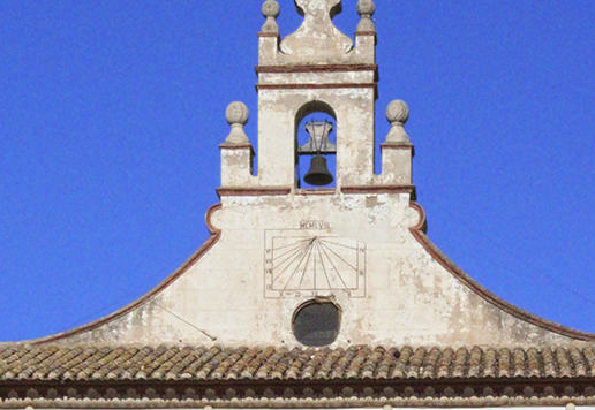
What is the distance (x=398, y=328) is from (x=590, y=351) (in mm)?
3249

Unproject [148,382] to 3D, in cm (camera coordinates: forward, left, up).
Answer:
(3554, 244, -291)

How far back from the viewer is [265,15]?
38.3 m

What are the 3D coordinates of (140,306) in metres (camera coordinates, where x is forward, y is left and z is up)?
(37.22, 2.69, -1.75)

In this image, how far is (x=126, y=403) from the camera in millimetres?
35809

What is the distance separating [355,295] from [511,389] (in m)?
3.30

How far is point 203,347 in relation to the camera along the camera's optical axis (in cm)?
3692

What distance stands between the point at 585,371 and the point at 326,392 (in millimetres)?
4210

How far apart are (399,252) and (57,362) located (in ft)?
19.9

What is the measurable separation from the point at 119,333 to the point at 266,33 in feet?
19.1

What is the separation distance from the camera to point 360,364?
35757 millimetres

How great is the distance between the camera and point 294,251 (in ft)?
122

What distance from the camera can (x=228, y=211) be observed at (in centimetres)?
3742

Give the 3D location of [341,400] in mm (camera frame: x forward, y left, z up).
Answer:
(35525, -726, -3196)

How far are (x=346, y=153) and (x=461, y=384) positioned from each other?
187 inches

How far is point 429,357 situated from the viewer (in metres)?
35.9

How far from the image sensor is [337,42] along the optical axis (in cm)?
3805

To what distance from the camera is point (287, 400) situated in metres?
35.7
